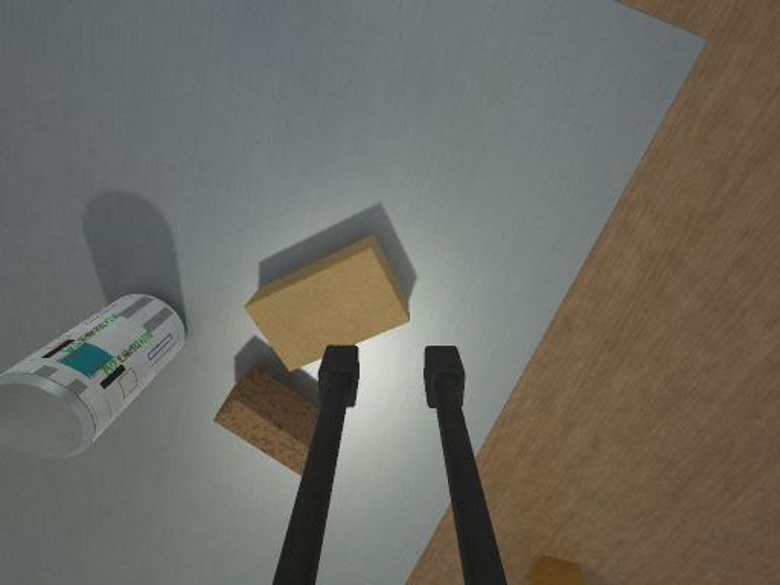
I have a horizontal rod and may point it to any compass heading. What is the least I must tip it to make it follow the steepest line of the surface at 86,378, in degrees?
90°
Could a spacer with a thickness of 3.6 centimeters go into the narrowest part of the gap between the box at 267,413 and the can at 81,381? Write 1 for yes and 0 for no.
1
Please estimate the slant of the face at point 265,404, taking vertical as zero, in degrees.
0°
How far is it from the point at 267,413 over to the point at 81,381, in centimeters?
13.5 centimeters
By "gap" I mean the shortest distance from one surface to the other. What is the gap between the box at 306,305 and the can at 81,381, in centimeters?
7.5 centimeters
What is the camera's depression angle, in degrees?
66°
